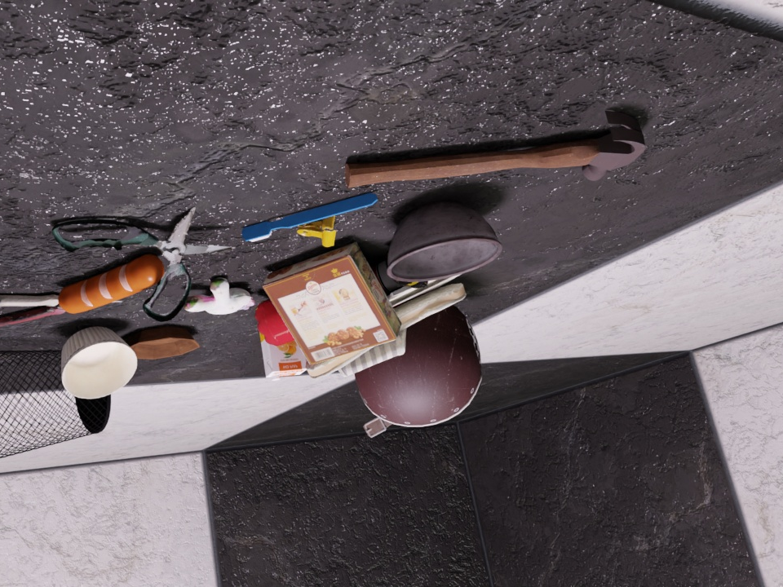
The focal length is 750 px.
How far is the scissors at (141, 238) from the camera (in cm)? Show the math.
Opposite edges: (53, 220), (174, 317)
Physical size across the view ~ 17.9 cm
Size in the image = sqrt((174 - 53)**2 + (317 - 220)**2) = 155 px
Distance from the camera = focal length * physical size / size in the image = 750 * 17.9 / 155 = 86.6 cm
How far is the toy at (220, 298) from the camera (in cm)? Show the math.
Opposite edges: (186, 303), (255, 303)
Physical size across the view ~ 10.0 cm
Size in the image = 255 - 186 = 69 px
Distance from the camera = focal length * physical size / size in the image = 750 * 10.0 / 69 = 108.7 cm
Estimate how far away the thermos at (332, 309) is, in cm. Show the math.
Opposite edges: (306, 270), (355, 349)
Physical size across the view ~ 13.8 cm
Size in the image = sqrt((355 - 306)**2 + (349 - 270)**2) = 93 px
Distance from the camera = focal length * physical size / size in the image = 750 * 13.8 / 93 = 111.3 cm
